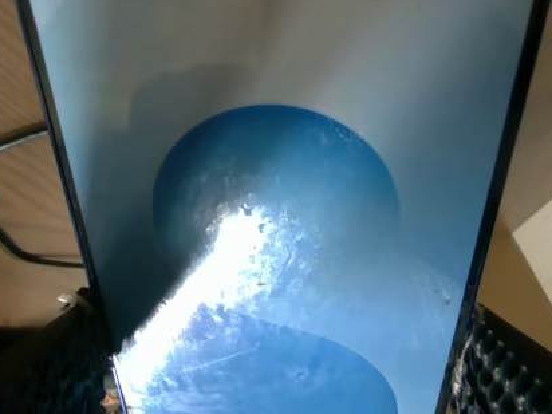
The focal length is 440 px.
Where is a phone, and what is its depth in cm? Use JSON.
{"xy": [283, 71], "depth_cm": 6.7}
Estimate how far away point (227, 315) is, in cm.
8.9
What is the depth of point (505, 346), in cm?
7.4
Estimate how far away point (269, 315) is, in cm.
8.8
